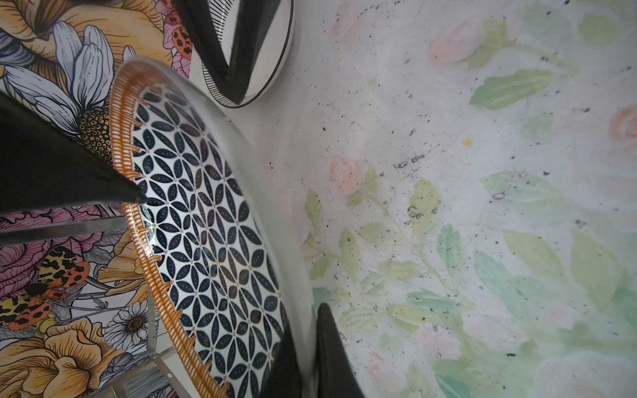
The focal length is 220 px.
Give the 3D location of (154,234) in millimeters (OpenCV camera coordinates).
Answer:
(-128, 32, 183)

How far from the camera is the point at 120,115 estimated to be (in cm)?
14.3

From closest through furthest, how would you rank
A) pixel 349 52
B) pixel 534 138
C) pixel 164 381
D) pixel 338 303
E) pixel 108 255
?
pixel 534 138 → pixel 349 52 → pixel 338 303 → pixel 108 255 → pixel 164 381

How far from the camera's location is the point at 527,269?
188 mm

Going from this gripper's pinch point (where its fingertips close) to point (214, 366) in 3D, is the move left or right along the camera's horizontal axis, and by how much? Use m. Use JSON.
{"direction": "left", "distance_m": 0.068}

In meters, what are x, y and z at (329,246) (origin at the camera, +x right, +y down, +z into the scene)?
(0.025, 0.068, 0.299)

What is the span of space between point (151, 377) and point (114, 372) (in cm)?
10.4

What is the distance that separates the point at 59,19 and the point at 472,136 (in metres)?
0.58

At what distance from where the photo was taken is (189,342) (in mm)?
176

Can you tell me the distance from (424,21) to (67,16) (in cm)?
51.4

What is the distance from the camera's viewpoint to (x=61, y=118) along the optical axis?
37.2 cm

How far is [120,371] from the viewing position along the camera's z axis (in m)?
0.59

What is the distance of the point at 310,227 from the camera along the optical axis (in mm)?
315

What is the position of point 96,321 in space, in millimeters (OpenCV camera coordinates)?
(-487, 276, 509)

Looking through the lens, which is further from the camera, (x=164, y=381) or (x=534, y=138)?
(x=164, y=381)

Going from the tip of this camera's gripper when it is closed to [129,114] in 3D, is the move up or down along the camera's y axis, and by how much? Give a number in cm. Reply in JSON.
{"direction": "up", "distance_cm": 9.6}

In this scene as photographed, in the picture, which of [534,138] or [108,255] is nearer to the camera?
[534,138]

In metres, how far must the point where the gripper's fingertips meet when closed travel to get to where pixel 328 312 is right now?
0.01

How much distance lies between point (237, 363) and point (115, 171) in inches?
5.39

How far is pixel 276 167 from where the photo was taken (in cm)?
34.8

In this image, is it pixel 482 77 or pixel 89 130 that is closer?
pixel 482 77

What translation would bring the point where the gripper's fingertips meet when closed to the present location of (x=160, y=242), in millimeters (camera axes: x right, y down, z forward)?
(-123, -11, 92)

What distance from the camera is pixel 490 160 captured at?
0.20m

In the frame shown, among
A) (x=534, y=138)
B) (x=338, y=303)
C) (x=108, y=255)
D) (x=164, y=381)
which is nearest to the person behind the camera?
(x=534, y=138)

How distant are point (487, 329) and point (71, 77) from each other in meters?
0.65

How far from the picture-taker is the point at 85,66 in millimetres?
376

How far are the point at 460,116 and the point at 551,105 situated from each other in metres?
0.06
